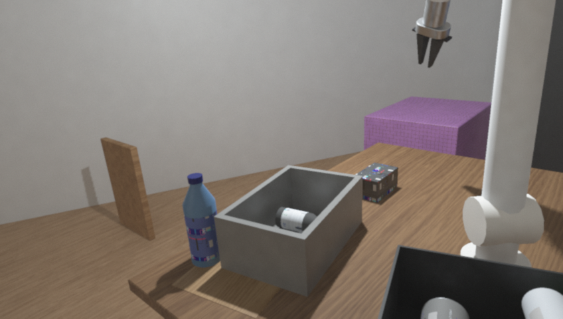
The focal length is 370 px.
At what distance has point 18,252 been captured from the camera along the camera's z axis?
89.89 inches

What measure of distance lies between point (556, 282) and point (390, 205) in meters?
0.481

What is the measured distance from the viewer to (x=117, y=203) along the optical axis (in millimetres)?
2468

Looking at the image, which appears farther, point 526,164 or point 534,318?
point 526,164

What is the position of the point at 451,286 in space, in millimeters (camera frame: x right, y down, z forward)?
(268, 200, 589)

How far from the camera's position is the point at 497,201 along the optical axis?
0.636 m

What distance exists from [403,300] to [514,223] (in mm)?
226

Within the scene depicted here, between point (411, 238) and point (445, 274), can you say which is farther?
point (411, 238)

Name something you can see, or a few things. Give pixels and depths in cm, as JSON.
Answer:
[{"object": "box", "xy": [378, 181], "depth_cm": 99.0}, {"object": "bottle", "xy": [200, 222], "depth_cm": 74.7}]

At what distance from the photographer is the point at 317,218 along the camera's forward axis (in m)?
0.701

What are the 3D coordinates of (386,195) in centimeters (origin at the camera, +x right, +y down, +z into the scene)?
(29.4, 9.9, 104.4)

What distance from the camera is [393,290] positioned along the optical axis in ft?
1.852

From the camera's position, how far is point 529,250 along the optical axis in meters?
0.767

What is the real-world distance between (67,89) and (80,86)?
0.082 m

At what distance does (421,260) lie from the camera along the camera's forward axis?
594 mm

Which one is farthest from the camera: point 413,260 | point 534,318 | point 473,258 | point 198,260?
point 198,260

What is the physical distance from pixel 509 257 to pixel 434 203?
0.325 metres

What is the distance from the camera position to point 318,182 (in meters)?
0.930
